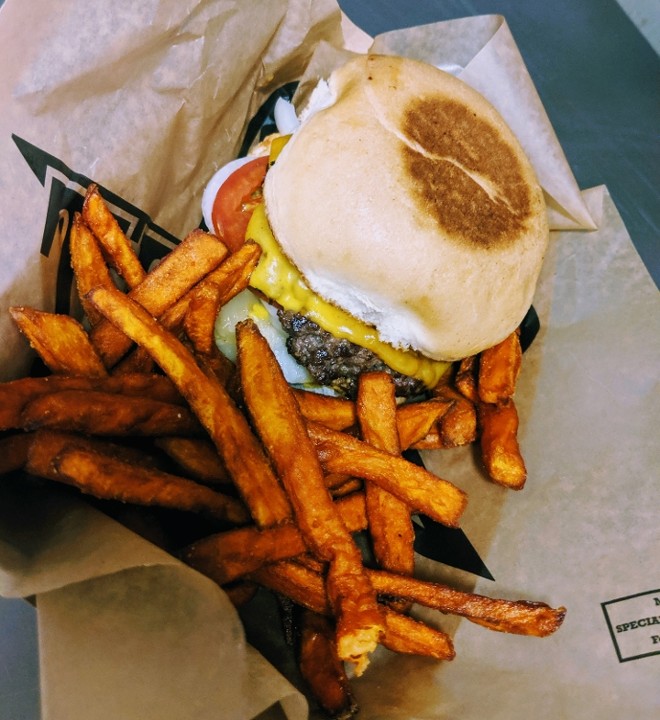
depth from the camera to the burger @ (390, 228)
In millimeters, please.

It's roughly 289 mm from the lens.

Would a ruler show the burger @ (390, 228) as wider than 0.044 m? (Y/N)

Y

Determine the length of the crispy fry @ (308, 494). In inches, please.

Maybe 4.0 in.

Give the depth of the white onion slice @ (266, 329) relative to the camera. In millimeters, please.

334 mm or so.

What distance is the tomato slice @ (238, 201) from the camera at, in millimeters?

I'd say 337 mm.

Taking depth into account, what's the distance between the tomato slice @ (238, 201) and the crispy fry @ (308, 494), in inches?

Looks like 4.6 in.

